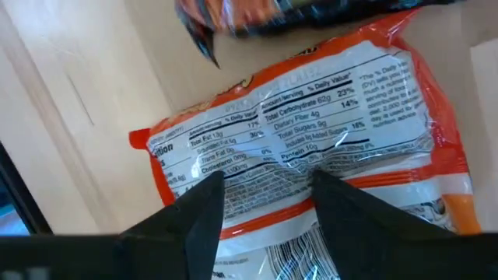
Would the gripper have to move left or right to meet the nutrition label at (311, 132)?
right
